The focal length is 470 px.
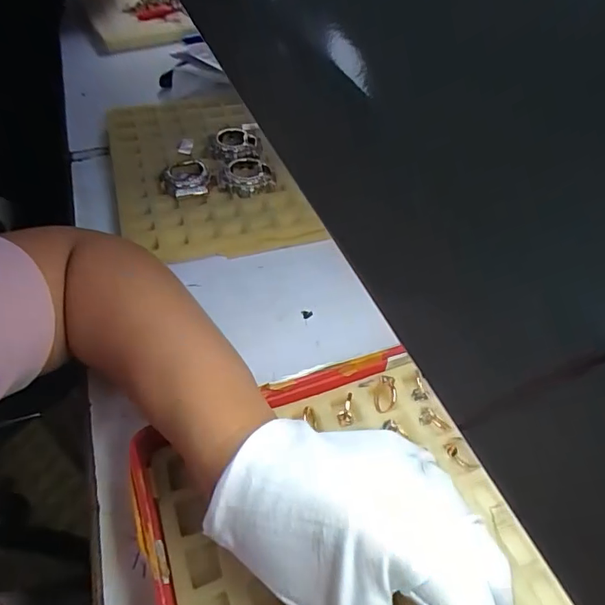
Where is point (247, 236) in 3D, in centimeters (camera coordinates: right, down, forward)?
(-4.7, -5.6, 40.4)

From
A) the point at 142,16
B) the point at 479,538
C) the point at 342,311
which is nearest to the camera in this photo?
the point at 479,538

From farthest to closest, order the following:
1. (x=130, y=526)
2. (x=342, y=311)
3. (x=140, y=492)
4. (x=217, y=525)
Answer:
(x=342, y=311) → (x=130, y=526) → (x=140, y=492) → (x=217, y=525)

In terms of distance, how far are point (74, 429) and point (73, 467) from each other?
5.8 cm

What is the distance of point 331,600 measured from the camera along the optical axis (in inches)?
6.53

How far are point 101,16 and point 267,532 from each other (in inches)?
32.34

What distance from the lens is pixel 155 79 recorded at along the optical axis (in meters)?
0.604

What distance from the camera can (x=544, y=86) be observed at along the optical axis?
0.287 m

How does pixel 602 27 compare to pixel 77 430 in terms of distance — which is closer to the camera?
pixel 602 27

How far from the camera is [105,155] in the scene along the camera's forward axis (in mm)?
491

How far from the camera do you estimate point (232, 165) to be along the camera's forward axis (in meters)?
0.457

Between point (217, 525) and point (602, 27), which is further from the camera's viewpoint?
point (602, 27)

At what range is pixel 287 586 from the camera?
175 millimetres

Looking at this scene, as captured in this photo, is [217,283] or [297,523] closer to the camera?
[297,523]

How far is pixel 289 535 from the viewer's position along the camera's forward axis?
0.565 ft

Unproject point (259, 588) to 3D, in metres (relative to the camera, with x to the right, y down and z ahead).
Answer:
(-0.021, 0.140, 0.231)

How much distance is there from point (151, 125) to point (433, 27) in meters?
0.353

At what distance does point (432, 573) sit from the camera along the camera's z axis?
153 millimetres

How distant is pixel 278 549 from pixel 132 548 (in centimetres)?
12.4

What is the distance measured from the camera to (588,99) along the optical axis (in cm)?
30.4

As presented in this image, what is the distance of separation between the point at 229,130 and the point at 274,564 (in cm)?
42.8

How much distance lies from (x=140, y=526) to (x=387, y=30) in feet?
0.897

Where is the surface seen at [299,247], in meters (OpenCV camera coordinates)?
(-0.003, -0.049, 0.417)
